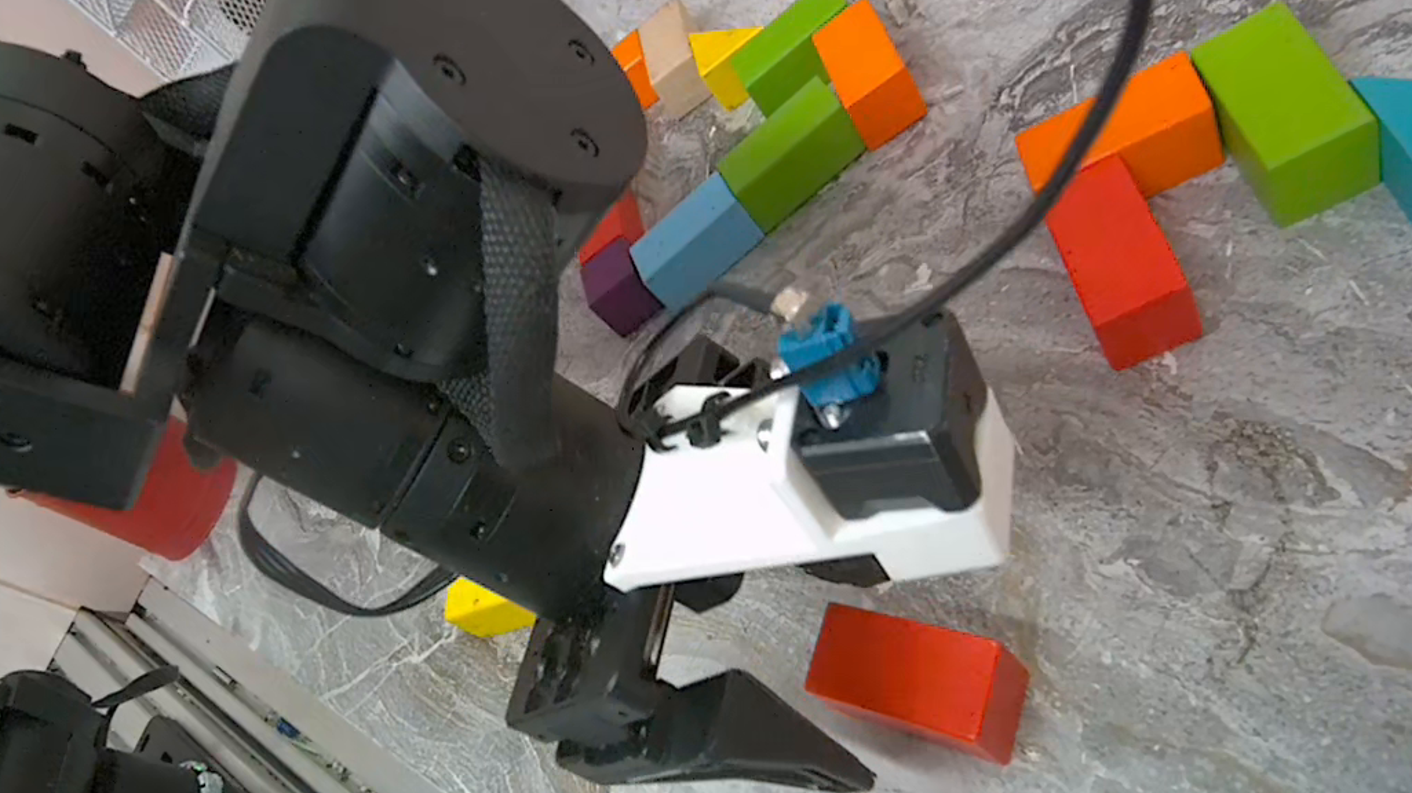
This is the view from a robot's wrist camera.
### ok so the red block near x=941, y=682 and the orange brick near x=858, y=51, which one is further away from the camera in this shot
The orange brick

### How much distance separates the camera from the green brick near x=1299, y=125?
28.6 centimeters

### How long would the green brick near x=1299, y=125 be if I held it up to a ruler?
6.5 centimeters

